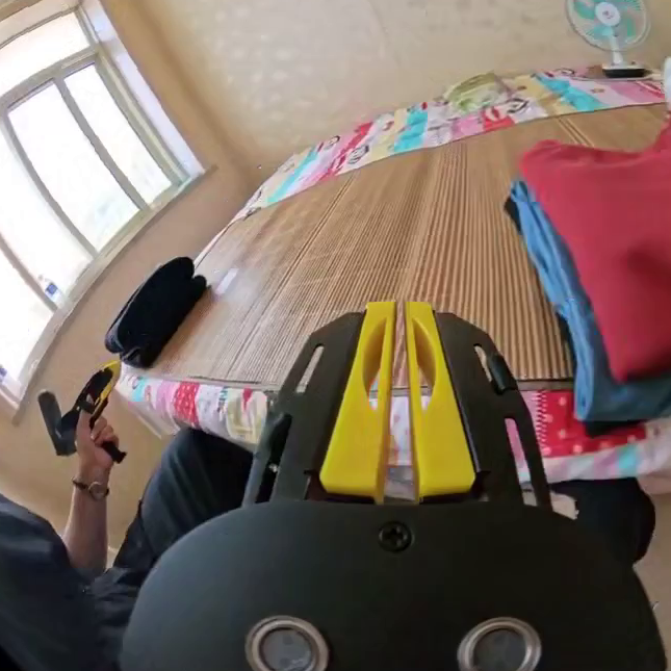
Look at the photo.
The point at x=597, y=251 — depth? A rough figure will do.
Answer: 19 centimetres
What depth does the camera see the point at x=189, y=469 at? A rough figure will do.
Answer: 57 centimetres
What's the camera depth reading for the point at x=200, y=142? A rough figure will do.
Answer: 193 centimetres
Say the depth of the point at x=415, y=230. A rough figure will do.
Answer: 58 centimetres
